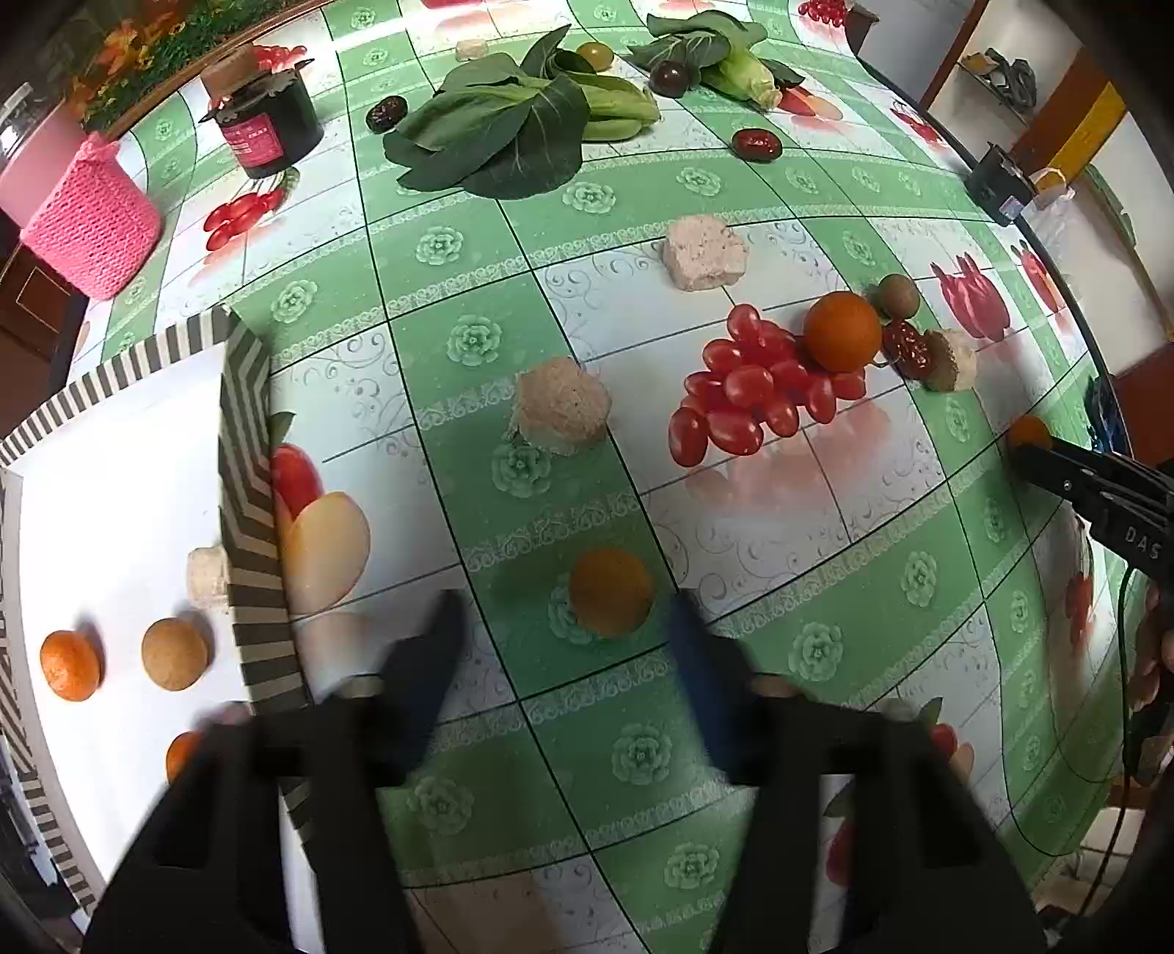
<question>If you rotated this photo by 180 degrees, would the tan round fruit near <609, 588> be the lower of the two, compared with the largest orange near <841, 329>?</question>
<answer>No</answer>
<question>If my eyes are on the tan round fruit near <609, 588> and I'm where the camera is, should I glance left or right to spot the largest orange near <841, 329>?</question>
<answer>Right</answer>
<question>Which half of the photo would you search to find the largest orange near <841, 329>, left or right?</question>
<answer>Right</answer>
